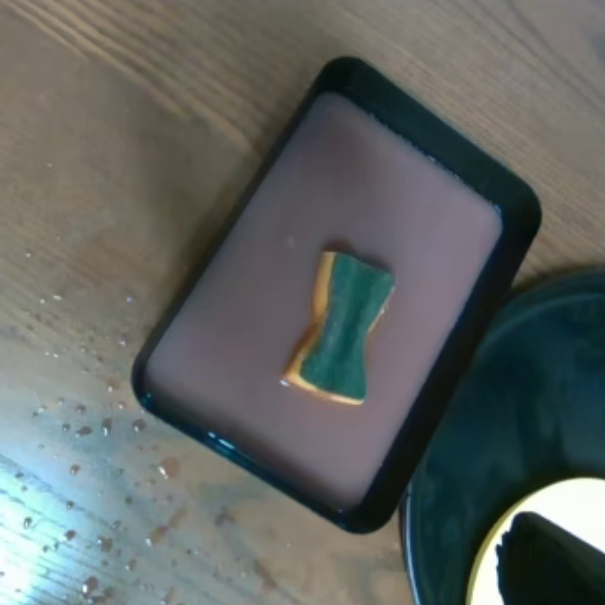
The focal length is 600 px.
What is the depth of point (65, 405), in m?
0.372
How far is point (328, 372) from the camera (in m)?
0.390
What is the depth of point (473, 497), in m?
0.422
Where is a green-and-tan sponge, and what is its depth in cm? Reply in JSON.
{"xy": [355, 285], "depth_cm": 39.8}
